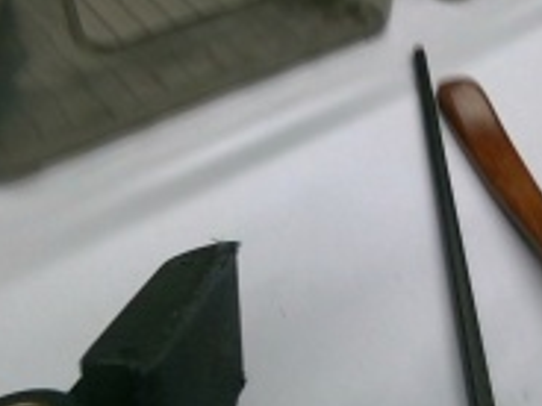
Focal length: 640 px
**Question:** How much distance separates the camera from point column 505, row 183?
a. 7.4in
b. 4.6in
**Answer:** a

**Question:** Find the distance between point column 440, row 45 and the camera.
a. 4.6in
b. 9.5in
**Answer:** b

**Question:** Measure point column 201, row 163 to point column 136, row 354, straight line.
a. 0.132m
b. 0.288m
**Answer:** a

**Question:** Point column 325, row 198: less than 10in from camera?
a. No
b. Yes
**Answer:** b

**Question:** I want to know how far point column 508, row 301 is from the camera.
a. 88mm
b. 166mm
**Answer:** b

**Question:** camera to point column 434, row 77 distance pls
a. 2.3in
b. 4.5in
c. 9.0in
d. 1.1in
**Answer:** c

